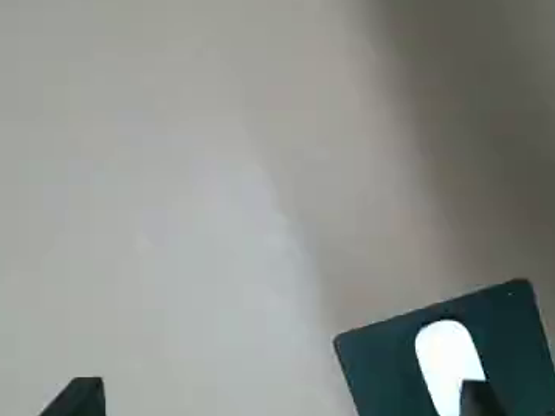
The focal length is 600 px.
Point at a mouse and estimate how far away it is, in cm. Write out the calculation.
Pixel: (448, 359)
Edge pixels: (425, 379), (480, 358)
Span in the image = sqrt((480 - 425)^2 + (379 - 358)^2) = 59 px
True span: about 6.0 cm
Depth = focal length * true span / span in the image = 600 * 6.0 / 59 = 61.0 cm
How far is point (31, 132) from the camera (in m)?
0.58
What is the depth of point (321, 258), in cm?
60.0
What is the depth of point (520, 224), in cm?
59.1
